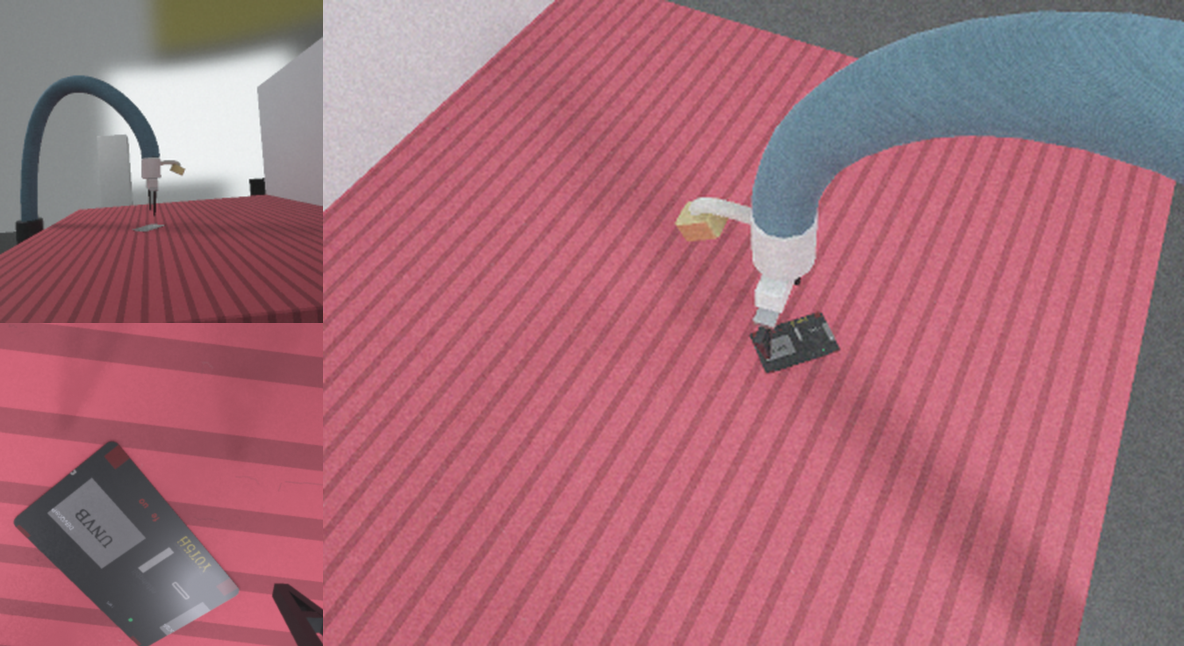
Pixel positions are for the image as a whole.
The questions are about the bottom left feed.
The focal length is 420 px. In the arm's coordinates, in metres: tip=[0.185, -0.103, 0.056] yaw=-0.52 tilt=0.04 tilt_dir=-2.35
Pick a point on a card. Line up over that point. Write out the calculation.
Card: at (125, 548)
Spot straight below the gripper: (126, 528)
Error right in the image ≈ 0.000 m
Error up in the image ≈ -0.009 m
Image right, in the arm's axes = (cos(yaw), sin(yaw)) = (cos(-0.52), sin(-0.52)) = (0.868, -0.497)
Image up, in the arm's axes = (-sin(yaw), cos(yaw)) = (0.497, 0.868)
Move = error right × image right + error up × image up = 0.000 × (0.868, -0.497) + (-0.009) × (0.497, 0.868) = (-0.004, -0.008) m
Goal = tip + move = (0.185, -0.103) + (-0.004, -0.008) = (0.181, -0.111) m
Length of the move = √((-0.004)² + (-0.008)²) = 0.009 m
Lined up before the move (within 0.02 m)? 0.009 < 0.02, so yes
